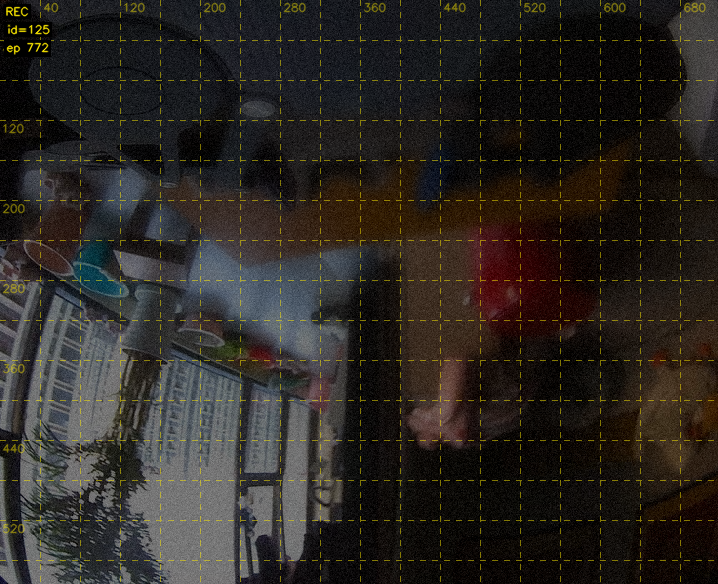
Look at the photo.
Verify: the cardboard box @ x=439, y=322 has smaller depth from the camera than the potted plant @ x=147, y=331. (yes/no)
yes

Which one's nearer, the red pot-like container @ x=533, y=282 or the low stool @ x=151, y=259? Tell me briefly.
I'd say the red pot-like container.

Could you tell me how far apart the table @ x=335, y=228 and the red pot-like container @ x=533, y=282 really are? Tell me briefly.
Looks like 0.35m.

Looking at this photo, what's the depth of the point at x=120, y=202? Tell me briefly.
1.12m from the camera.

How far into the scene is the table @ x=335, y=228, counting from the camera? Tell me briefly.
It's 0.41m away.

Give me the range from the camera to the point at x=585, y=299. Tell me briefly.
Roughly 0.50m from the viewpoint.

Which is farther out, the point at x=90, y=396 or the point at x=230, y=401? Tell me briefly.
The point at x=230, y=401 is more distant.

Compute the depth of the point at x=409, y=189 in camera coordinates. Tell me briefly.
That's 0.34m.

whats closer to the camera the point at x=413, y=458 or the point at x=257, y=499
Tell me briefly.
The point at x=413, y=458 is the nearer one.

